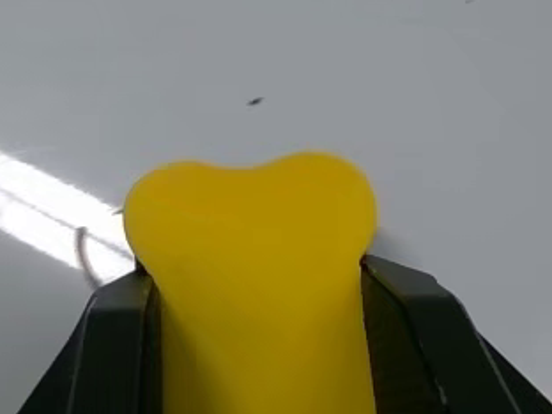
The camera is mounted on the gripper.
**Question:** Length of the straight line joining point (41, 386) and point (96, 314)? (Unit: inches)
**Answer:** 0.4

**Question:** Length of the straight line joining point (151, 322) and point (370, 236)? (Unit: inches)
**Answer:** 1.4

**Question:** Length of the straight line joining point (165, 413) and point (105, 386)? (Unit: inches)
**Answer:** 1.0

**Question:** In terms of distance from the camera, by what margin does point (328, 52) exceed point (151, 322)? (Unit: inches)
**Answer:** 1.8

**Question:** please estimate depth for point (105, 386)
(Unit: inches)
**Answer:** 2.7

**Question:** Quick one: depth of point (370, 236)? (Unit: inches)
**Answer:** 4.0

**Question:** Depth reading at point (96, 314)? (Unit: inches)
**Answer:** 3.1

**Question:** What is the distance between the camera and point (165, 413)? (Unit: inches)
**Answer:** 3.6

